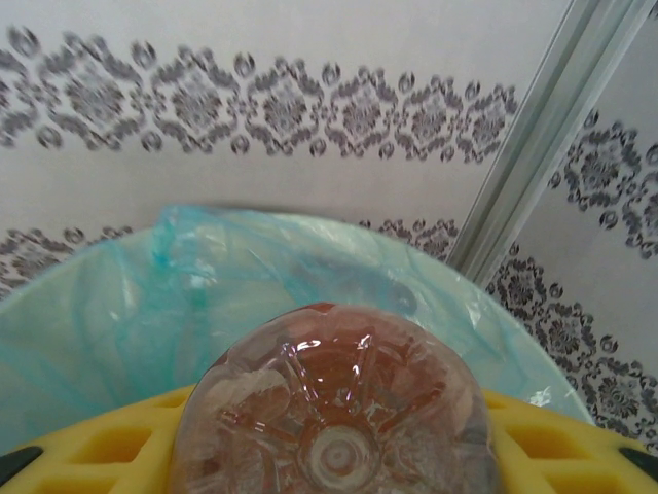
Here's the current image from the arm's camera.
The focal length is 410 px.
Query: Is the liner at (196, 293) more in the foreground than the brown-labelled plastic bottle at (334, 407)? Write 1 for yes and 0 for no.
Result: 0
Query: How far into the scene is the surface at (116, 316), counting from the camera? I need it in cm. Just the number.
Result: 21.4
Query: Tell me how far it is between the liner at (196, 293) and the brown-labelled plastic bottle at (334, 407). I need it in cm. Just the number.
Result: 18.9
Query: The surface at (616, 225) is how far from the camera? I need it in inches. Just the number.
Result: 12.0
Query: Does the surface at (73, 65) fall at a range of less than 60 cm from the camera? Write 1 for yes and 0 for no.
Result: 1
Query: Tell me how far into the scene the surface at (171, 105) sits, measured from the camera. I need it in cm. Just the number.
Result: 26.2
